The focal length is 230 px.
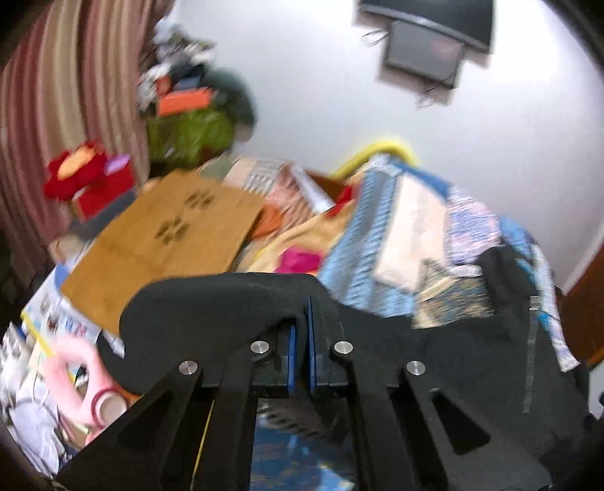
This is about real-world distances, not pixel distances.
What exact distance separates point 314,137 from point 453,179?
876 mm

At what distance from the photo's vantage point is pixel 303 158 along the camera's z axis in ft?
4.572

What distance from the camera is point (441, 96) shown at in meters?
0.876

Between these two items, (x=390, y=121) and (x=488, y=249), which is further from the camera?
(x=390, y=121)

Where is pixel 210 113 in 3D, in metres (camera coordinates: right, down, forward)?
(-0.512, -0.721, 1.071)

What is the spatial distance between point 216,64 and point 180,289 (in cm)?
161.7

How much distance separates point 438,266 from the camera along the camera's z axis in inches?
15.65

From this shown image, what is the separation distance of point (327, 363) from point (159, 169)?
5.071 ft

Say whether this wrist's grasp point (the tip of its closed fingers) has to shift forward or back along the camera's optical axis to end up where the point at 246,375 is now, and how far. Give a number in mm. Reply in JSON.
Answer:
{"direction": "back", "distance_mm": 65}

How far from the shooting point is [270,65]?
3.466ft

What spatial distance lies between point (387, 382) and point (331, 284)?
294 mm

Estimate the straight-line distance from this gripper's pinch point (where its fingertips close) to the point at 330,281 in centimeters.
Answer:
23.6

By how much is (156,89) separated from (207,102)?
0.367m

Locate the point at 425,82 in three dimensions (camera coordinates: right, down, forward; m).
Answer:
(0.639, -0.842, 0.865)

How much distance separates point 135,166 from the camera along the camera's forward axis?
1097mm

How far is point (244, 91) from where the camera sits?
1.084m

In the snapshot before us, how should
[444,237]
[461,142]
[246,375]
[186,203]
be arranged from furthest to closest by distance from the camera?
1. [461,142]
2. [186,203]
3. [444,237]
4. [246,375]

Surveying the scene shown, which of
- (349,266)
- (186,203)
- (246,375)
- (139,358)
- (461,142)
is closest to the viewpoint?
(246,375)

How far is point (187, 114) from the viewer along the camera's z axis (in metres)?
0.934

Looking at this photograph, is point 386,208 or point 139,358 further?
point 386,208

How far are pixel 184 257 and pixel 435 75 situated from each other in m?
1.273

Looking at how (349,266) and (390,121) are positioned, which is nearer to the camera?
(349,266)

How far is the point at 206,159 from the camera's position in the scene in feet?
2.896

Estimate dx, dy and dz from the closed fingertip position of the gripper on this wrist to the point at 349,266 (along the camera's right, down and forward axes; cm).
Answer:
(7.9, 0.3, 25.6)

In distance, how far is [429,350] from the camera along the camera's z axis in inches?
10.05

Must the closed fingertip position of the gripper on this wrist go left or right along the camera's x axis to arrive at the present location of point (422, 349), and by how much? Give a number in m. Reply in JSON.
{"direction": "right", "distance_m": 0.160}

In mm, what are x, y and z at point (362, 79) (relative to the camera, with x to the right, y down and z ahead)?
(315, -874, 981)
